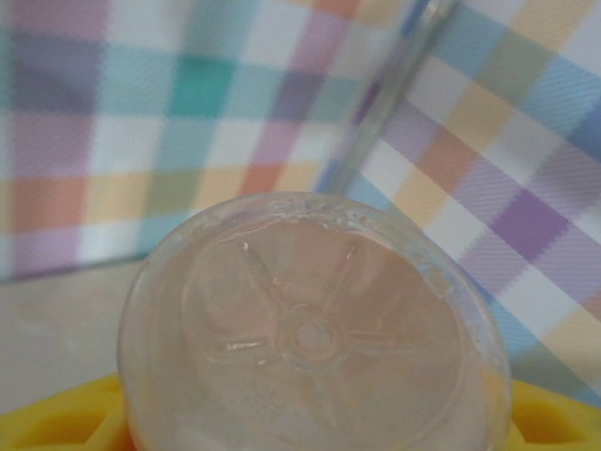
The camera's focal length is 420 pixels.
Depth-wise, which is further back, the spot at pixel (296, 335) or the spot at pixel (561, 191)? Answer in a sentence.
Looking at the spot at pixel (296, 335) and the spot at pixel (561, 191), the one further back is the spot at pixel (561, 191).

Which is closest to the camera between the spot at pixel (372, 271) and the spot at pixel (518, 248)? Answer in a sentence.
Measured from the camera, the closer of the spot at pixel (372, 271) and the spot at pixel (518, 248) is the spot at pixel (372, 271).

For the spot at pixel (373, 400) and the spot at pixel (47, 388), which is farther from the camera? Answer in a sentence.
Of the pair the spot at pixel (373, 400) and the spot at pixel (47, 388), the one farther out is the spot at pixel (47, 388).

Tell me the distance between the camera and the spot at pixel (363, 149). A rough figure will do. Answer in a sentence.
In camera coordinates, the spot at pixel (363, 149) has a depth of 0.85m.

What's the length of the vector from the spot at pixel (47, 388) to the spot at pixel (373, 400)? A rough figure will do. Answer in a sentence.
Between the spot at pixel (47, 388) and the spot at pixel (373, 400), the distance is 0.54m.

